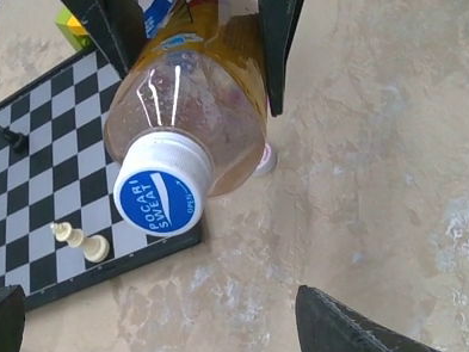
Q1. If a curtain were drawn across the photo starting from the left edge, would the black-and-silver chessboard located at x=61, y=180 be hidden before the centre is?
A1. Yes

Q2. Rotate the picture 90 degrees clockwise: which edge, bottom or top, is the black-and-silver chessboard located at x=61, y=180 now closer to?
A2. Top

